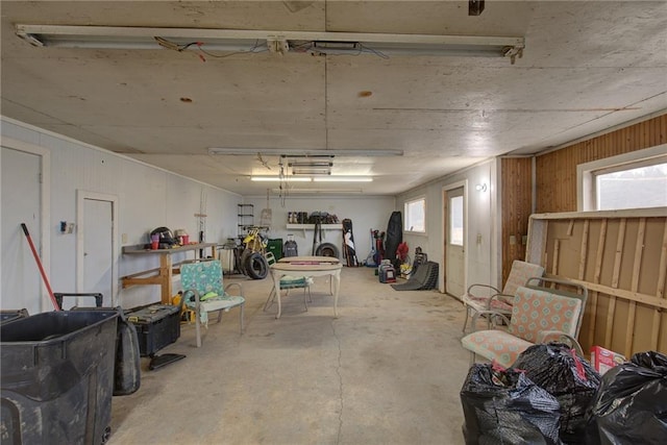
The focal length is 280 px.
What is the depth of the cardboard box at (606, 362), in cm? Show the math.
Opposite edges: (590, 360), (625, 360)
Actual size: about 26.8 cm
Apparent size = 625 - 590 = 35 px
Depth = focal length * actual size / apparent size = 280 * 26.8 / 35 = 214.4 cm
